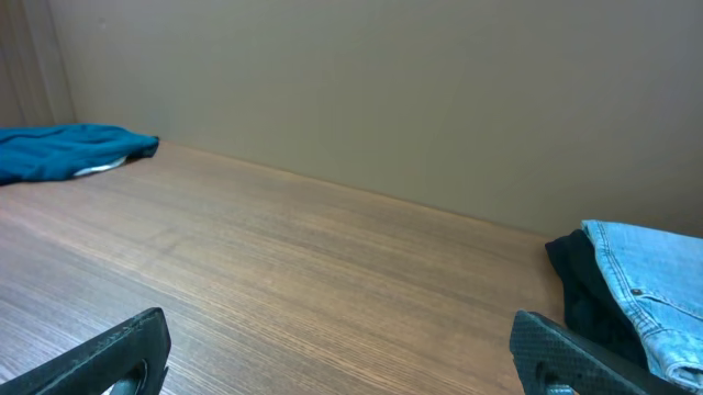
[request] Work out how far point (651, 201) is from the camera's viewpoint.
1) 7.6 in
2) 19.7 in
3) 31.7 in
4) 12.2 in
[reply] 2
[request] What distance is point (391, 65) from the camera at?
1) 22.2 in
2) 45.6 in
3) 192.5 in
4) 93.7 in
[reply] 1
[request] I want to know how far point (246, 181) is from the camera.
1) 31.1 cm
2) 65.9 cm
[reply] 2
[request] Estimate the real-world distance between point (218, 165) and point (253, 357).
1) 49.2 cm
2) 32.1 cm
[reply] 1
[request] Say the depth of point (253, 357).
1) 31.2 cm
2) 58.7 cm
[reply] 1
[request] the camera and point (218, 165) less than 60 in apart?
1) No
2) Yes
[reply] 2
